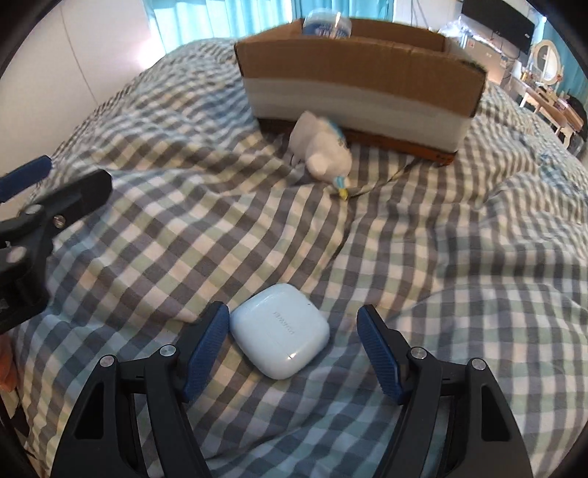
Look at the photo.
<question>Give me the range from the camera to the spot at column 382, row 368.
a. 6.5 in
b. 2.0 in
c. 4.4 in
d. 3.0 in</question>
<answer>d</answer>
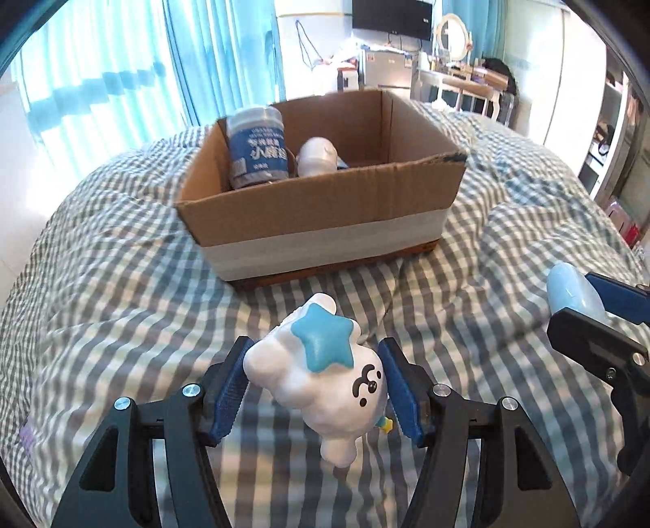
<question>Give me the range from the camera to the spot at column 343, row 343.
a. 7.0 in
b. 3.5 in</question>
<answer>b</answer>
